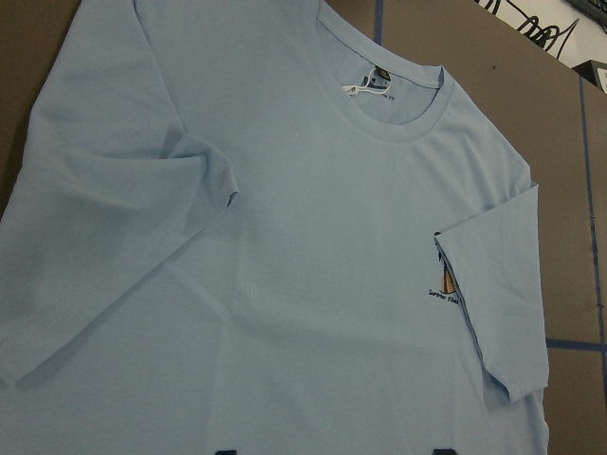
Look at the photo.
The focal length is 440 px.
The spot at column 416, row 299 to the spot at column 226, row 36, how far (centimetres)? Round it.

27 centimetres.

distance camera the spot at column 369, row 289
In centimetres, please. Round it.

37 centimetres.

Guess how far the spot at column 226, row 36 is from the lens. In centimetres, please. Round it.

34 centimetres.

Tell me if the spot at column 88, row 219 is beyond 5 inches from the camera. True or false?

True.

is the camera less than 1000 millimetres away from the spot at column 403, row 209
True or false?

True.

